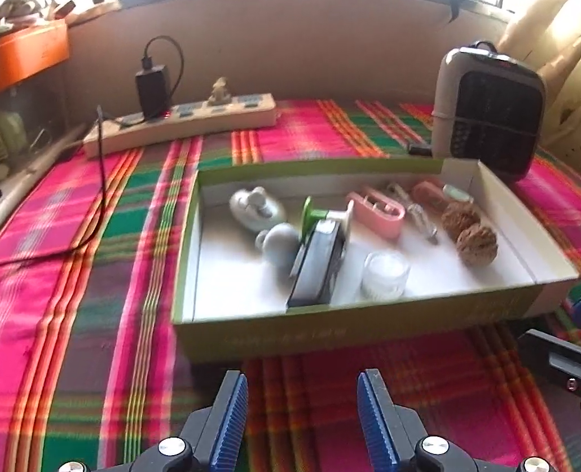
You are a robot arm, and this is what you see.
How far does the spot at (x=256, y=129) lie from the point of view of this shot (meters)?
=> I'd say 0.417 meters.
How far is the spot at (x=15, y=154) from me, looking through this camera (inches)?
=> The camera is 15.8 inches from the spot at (x=15, y=154).
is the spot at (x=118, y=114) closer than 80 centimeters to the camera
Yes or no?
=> Yes.
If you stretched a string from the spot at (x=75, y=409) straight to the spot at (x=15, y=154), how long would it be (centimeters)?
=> Somewhere around 46.1 centimeters.
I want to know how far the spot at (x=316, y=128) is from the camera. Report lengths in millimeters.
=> 420 millimeters, roughly.
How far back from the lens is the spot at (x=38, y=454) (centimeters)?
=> Somewhere near 11.6 centimeters.
